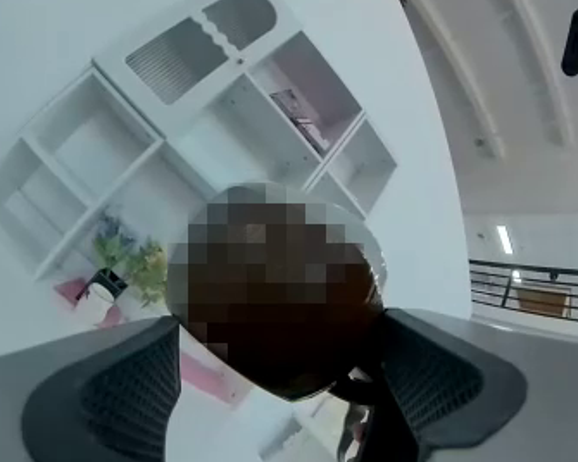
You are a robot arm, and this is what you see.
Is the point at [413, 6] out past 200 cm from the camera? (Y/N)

Y

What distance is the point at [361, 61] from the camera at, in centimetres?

Roughly 123.7 cm

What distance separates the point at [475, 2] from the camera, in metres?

Roughly 2.686 m

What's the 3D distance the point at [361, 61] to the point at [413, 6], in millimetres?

Roughly 3828 mm

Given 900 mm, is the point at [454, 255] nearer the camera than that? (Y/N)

N

